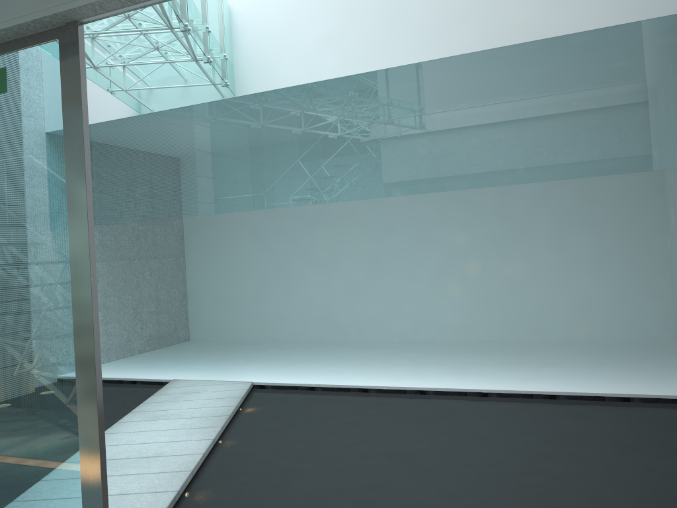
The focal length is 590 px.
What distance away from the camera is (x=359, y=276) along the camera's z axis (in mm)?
7437

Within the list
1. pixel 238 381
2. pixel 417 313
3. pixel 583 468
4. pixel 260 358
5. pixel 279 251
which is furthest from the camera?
pixel 279 251

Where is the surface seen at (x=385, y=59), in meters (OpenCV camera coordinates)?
(0.39, -1.45, 4.90)

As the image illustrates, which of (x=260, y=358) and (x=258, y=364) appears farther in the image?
(x=260, y=358)

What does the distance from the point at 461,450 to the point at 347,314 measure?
4.12m

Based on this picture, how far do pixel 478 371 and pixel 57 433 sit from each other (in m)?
3.86

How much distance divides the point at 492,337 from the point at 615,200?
203 cm

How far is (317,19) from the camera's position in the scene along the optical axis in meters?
5.14

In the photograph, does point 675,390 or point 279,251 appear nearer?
point 675,390

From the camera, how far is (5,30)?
2.17 meters

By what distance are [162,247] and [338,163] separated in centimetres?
391

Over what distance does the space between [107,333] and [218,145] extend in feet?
9.83

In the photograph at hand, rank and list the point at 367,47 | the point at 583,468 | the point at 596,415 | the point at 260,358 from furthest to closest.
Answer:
1. the point at 260,358
2. the point at 367,47
3. the point at 596,415
4. the point at 583,468

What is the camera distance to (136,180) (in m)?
5.92

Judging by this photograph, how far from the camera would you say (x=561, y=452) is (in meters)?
3.30

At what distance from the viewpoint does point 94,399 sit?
208cm

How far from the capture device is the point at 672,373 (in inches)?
185

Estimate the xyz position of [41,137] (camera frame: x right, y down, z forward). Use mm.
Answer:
(-1110, -361, 2193)

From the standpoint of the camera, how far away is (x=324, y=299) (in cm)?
763

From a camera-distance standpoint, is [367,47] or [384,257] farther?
[384,257]

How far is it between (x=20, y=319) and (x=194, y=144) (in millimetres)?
3624

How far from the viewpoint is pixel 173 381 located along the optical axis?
18.4 ft

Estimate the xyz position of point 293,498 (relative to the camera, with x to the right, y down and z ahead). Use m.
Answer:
(-0.22, 1.31, 2.91)
